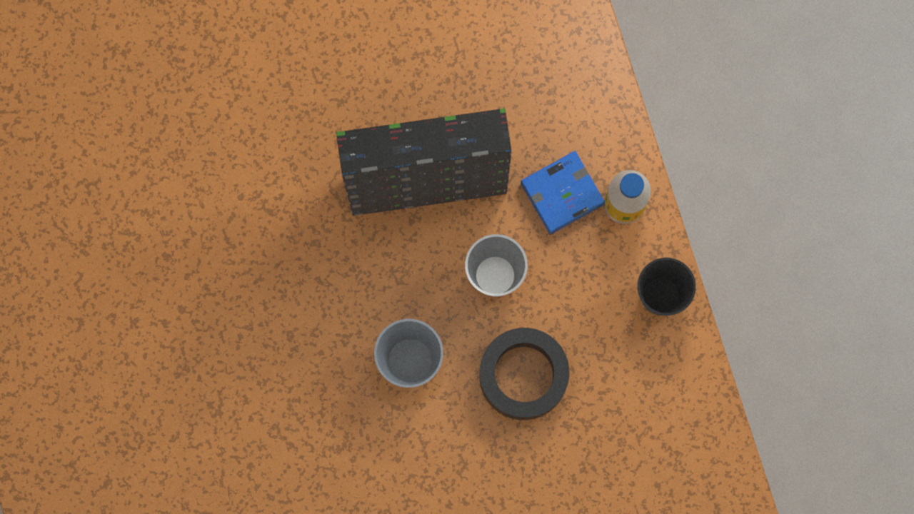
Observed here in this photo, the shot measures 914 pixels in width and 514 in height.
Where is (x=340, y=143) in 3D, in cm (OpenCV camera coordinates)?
(-13.9, -13.5, 277.3)

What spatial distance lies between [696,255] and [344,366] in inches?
36.32

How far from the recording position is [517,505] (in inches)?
117.81

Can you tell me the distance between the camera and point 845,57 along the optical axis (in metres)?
3.809

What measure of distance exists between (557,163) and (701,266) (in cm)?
78.4

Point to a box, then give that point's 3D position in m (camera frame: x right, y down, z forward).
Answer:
(425,161), at (-0.037, -0.113, 2.769)

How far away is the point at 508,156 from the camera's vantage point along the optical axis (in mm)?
2803

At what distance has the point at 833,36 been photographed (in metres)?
3.815

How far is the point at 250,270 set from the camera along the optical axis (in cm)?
303.9

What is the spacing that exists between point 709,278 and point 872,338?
278 millimetres

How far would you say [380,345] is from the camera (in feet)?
9.678

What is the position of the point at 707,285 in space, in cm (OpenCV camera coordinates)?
(40.4, 4.5, 375.2)

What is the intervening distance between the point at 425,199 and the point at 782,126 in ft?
3.213

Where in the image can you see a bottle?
(627, 196)

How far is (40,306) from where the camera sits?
3.032m

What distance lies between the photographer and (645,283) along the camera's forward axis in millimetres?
3020
